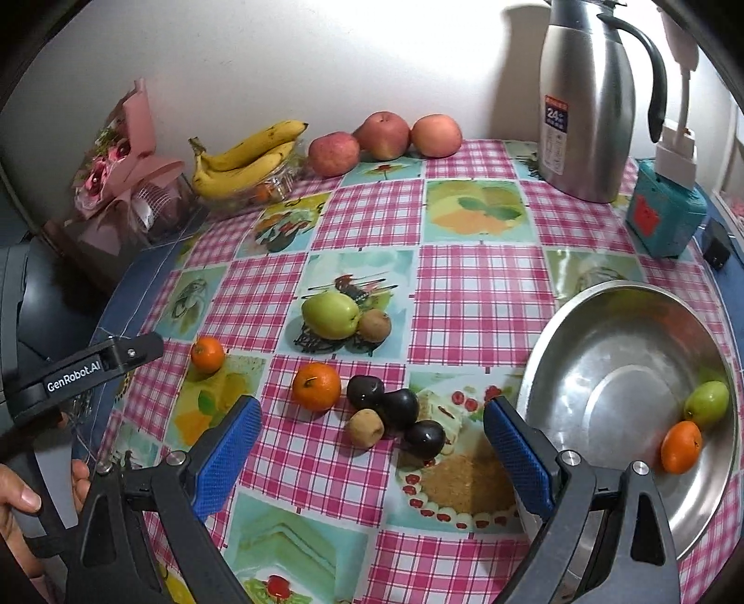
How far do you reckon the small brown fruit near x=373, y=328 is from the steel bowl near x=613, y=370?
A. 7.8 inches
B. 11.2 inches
A.
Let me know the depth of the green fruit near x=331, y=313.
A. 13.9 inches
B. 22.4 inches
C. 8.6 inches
C.
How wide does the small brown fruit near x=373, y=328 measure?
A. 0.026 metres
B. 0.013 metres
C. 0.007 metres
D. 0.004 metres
A.
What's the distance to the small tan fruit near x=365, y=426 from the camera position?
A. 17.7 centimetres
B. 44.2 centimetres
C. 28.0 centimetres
A.
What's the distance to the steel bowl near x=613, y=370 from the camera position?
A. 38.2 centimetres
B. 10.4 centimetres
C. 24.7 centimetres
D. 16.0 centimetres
D.
